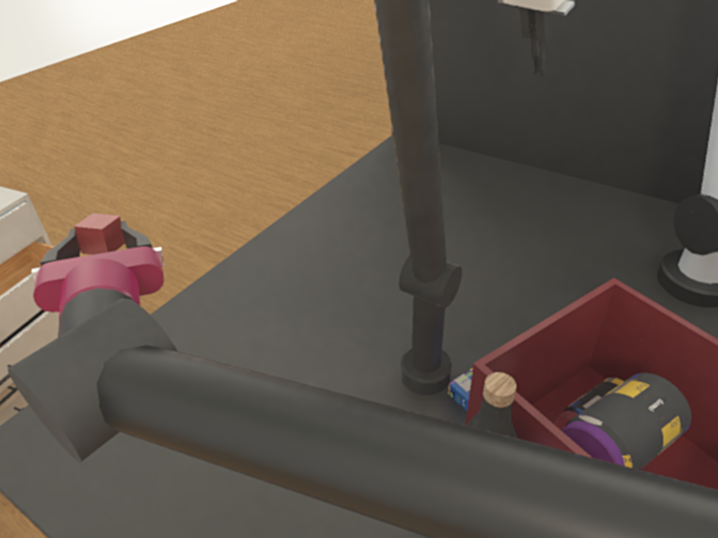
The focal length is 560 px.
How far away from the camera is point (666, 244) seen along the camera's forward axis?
1100 mm

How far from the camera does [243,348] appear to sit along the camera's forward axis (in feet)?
3.044

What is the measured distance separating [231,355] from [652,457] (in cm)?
61.2

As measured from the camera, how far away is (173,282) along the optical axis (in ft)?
7.213

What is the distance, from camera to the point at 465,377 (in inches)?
32.70

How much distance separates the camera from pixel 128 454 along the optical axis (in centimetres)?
78.0

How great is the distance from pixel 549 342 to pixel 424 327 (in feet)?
0.537

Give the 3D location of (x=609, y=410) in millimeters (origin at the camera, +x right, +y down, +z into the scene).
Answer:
(283, 160, 638)

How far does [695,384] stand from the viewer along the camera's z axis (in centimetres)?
71.9

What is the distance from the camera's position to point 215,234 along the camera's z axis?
2.443 m

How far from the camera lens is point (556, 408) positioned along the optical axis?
0.809 meters

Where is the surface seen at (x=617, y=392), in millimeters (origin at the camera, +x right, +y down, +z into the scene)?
(308, 147, 673)

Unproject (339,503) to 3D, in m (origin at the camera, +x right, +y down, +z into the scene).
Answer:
(-0.010, 0.119, 0.286)

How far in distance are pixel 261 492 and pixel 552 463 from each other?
1.831ft

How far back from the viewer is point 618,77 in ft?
3.743

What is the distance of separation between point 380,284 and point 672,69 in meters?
0.694

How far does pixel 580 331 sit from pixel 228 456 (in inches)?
23.81

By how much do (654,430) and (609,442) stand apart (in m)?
0.066
